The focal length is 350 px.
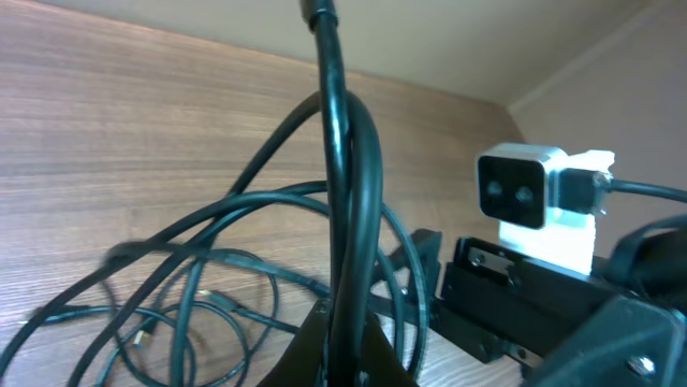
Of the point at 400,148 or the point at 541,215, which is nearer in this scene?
the point at 541,215

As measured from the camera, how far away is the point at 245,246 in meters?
0.414

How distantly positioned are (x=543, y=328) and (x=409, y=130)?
1.809 feet

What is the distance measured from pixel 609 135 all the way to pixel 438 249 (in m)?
0.816

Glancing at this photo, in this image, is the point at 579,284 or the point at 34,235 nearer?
the point at 579,284

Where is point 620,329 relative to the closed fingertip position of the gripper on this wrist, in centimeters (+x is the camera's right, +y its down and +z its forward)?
(11.2, 2.0, 4.3)

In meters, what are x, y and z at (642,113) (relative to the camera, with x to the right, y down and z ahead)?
(0.656, -0.178, 0.757)

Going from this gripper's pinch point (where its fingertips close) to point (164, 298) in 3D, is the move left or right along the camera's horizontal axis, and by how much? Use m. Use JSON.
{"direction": "left", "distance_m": 0.177}

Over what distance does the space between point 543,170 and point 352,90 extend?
52.8 cm

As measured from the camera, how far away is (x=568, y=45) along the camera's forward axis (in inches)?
31.73

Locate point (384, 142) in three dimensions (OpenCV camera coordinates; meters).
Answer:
(0.074, -0.095, 0.640)

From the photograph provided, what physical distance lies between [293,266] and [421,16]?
1.598 feet

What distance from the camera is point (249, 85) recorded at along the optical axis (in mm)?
534

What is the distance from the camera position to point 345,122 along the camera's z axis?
7.8 cm

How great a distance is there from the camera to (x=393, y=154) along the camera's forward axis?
2.093 ft

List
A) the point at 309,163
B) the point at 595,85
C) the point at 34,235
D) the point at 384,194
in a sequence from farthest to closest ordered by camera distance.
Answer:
the point at 595,85
the point at 384,194
the point at 309,163
the point at 34,235

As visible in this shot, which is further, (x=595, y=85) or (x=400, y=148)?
(x=595, y=85)

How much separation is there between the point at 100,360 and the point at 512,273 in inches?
13.38

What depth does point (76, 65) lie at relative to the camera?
41.0 centimetres

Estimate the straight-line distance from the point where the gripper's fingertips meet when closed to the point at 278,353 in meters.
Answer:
0.323

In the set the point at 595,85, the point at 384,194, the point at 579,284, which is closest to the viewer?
the point at 579,284

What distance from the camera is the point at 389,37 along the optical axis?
642mm

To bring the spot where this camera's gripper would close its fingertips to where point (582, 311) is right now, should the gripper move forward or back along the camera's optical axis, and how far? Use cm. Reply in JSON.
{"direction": "forward", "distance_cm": 7.3}

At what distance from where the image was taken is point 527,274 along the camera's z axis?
7.61 inches

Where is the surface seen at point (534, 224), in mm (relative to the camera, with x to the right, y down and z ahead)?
(103, 16, 189)

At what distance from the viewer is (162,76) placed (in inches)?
18.21

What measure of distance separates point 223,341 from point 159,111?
0.952 feet
